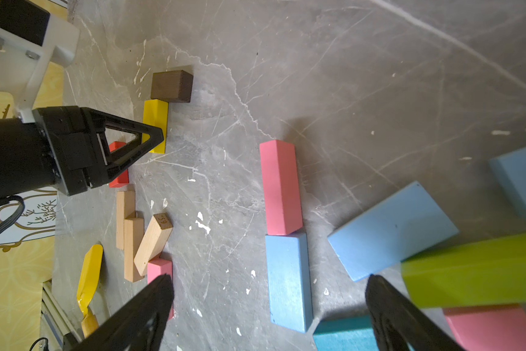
For alignment with the teal block located at [342, 335], would you move the gripper left or right?
Right.

Looking down the gripper's axis, how far ahead of the tips is the teal block located at [342, 335], in mm?
8 mm.

how far is the hand from the light blue block located at [288, 298] at the finger tips
Use mm.
65 mm.

